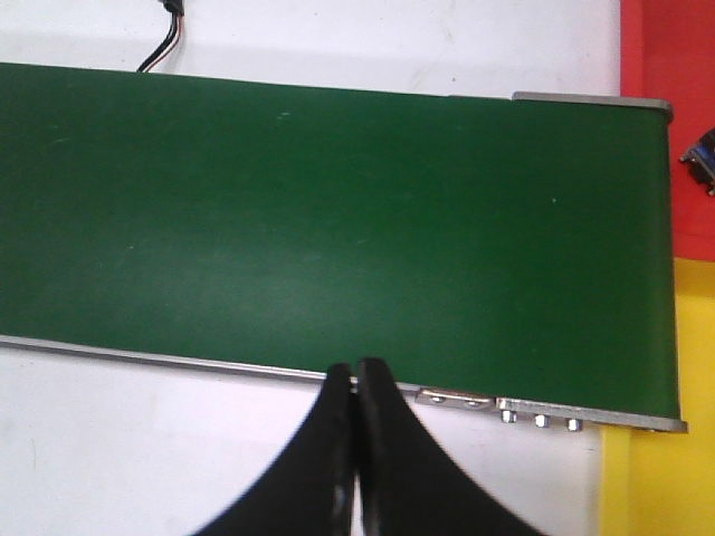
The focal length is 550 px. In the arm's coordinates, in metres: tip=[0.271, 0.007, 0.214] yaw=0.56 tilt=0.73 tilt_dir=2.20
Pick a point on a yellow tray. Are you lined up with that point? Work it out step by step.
Yellow tray: at (661, 481)
Spot straight below the gripper: (387, 436)
Gap right in the picture ≈ 0.139 m
Gap up in the picture ≈ -0.022 m
Picture right, in the arm's axes = (cos(yaw), sin(yaw)) = (cos(0.56), sin(0.56)) = (0.847, 0.531)
Picture up, in the arm's axes = (-sin(yaw), cos(yaw)) = (-0.531, 0.847)
Move = gap right * picture right + gap up * picture up = 0.139 * (0.847, 0.531) + (-0.022) * (-0.531, 0.847) = (0.129, 0.055) m
Target = tip + move = (0.271, 0.007) + (0.129, 0.055) = (0.400, 0.062) m
Distance to move = sqrt(0.129^2 + 0.055^2) = 0.140 m
Lined up (within 0.02 m)? 0.140 >= 0.02, so no
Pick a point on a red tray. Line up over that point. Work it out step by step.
Red tray: at (670, 46)
Spot straight below the gripper: (387, 436)
Gap right in the picture ≈ 0.196 m
Gap up in the picture ≈ 0.245 m
Picture right, in the arm's axes = (cos(yaw), sin(yaw)) = (cos(0.56), sin(0.56)) = (0.847, 0.531)
Picture up, in the arm's axes = (-sin(yaw), cos(yaw)) = (-0.531, 0.847)
Move = gap right * picture right + gap up * picture up = 0.196 * (0.847, 0.531) + 0.245 * (-0.531, 0.847) = (0.036, 0.312) m
Target = tip + move = (0.271, 0.007) + (0.036, 0.312) = (0.307, 0.319) m
Distance to move = sqrt(0.036^2 + 0.312^2) = 0.314 m
Lined up to begin with (within 0.02 m)? 0.314 >= 0.02, so no
